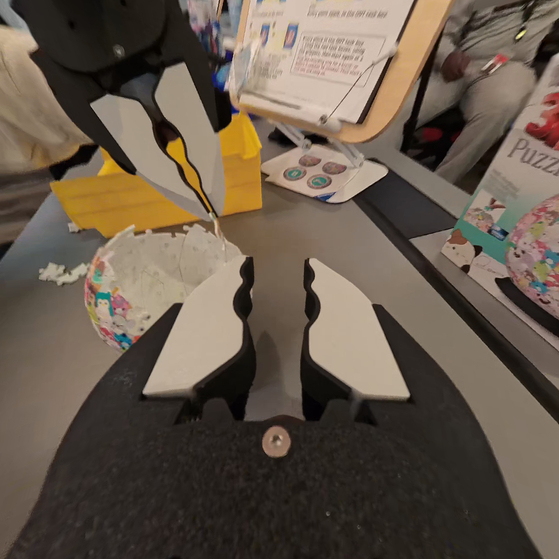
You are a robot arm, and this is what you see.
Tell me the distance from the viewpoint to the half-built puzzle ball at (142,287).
16.0 centimetres
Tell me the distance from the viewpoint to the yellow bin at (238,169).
34.3 centimetres
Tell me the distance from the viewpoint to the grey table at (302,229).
36.4 centimetres
